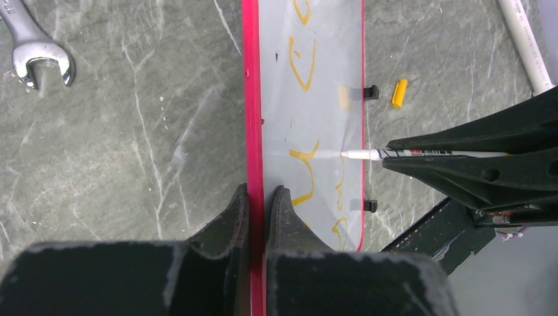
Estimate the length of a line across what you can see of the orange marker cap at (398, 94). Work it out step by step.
Physical size: about 4.4 cm
Endpoints: (395, 107), (403, 78)
Size in pixels = sqrt((403 - 395)^2 + (107 - 78)^2) = 30 px
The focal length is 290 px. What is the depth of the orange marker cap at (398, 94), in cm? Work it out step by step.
Distance from the camera = focal length * physical size / size in pixels = 290 * 4.4 / 30 = 42.5 cm
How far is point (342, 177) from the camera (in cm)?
26.4
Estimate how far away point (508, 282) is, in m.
0.558
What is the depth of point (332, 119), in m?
0.232
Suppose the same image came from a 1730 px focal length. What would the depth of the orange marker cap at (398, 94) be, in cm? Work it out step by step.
Distance from the camera = focal length * physical size / size in pixels = 1730 * 4.4 / 30 = 253.7 cm
